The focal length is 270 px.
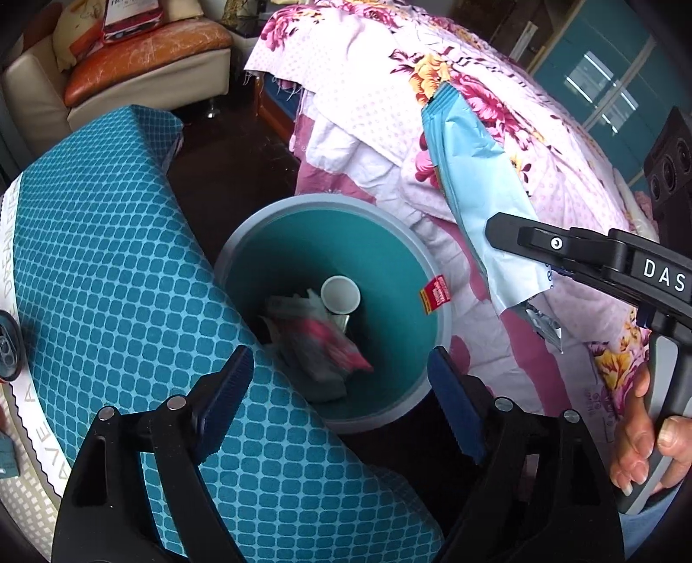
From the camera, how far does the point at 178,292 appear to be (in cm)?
14.7

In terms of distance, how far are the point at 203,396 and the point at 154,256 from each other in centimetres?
12.4

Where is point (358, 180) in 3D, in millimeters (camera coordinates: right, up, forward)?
(37, 185, 458)

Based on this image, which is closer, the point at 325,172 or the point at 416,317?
the point at 416,317

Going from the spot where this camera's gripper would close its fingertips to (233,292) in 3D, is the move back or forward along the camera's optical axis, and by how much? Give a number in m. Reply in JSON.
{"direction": "forward", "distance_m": 0.112}

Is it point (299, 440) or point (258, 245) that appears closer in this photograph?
point (299, 440)

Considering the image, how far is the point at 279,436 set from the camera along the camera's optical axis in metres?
0.131

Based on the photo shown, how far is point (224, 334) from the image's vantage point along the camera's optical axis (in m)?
0.146

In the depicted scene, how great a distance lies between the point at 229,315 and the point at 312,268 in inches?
8.78

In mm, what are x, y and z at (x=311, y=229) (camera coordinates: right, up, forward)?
(-30, 60, 299)

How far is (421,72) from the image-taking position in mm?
259

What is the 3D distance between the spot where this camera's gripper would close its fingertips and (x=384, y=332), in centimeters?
25.6

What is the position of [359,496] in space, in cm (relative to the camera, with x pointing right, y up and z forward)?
(1.3, -13.2, 12.4)

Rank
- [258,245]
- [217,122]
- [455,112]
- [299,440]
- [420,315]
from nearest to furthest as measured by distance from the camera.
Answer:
[455,112] → [299,440] → [258,245] → [420,315] → [217,122]

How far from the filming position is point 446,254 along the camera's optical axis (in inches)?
14.99

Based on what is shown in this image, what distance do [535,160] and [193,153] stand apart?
41.32 inches

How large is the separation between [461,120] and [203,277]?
0.169 m

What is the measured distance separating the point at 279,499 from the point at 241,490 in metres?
0.023

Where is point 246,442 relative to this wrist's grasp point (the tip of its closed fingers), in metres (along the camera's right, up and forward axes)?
(-0.051, -0.056, -0.006)

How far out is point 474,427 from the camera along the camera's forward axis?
0.210 feet

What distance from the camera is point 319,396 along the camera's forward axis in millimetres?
307

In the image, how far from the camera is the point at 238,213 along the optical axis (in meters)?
0.779

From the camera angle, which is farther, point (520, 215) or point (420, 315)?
point (420, 315)

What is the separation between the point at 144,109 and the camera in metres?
0.238

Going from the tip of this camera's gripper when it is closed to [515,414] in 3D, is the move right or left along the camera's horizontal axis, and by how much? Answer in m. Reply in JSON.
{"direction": "right", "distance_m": 0.056}

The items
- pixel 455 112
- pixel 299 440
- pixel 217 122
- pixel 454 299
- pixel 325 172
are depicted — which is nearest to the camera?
pixel 455 112

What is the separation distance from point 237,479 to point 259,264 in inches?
8.71
